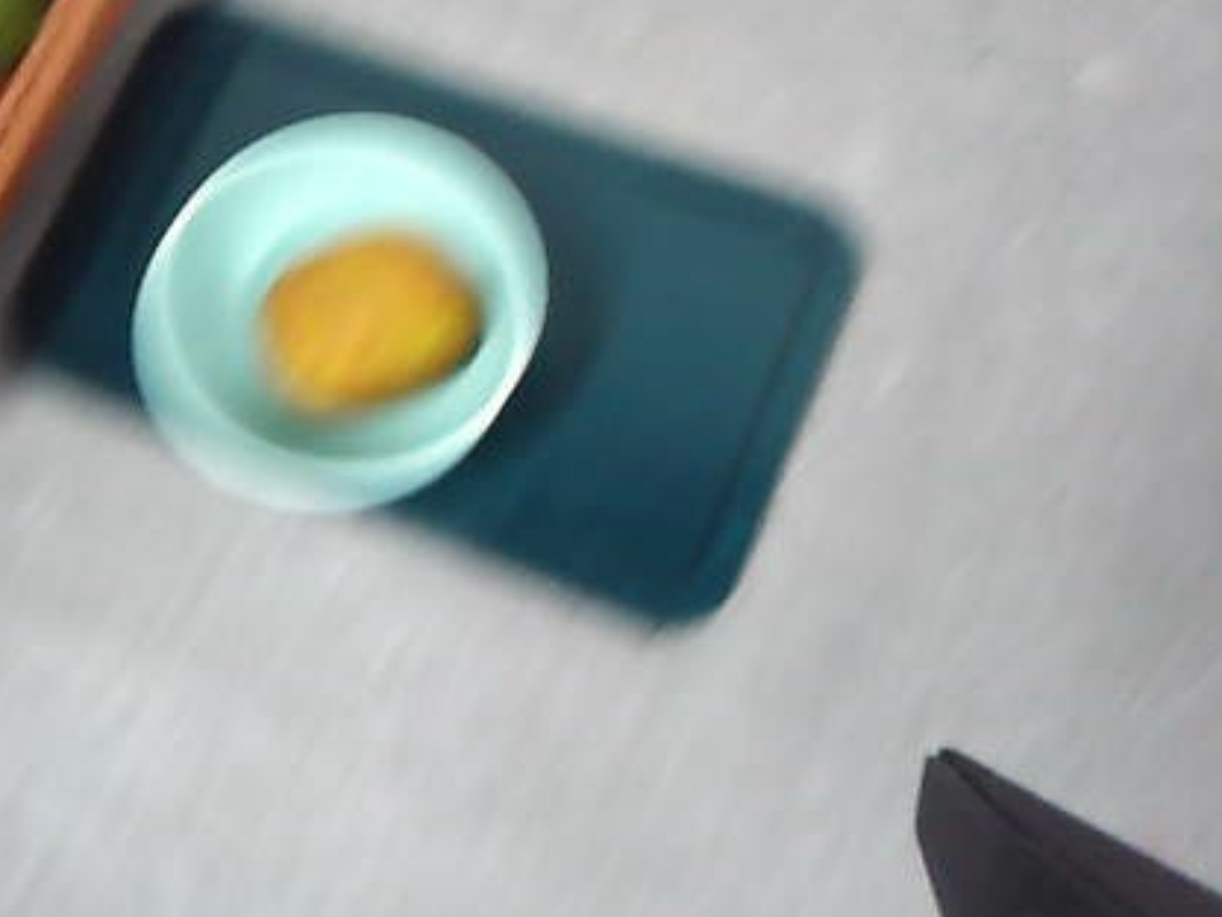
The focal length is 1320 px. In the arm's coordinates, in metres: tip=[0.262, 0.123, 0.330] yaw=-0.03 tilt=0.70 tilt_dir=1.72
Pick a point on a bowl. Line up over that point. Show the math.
Bowl: at (321, 180)
Where the gripper would land: (568, 877)
Gap right in the picture ≈ -0.073 m
Gap up in the picture ≈ 0.214 m
Picture right, in the arm's axes = (cos(yaw), sin(yaw)) = (cos(-0.03), sin(-0.03)) = (1.000, -0.030)
Picture up, in the arm's axes = (-sin(yaw), cos(yaw)) = (0.030, 1.000)
Move = gap right × picture right + gap up × picture up = -0.073 × (1.000, -0.030) + 0.214 × (0.030, 1.000) = (-0.067, 0.216) m
Target = tip + move = (0.262, 0.123) + (-0.067, 0.216) = (0.195, 0.339) m
Length of the move = √((-0.067)² + 0.216²) = 0.226 m
Already lined up (within 0.02 m)? 0.226 ≥ 0.02, so no
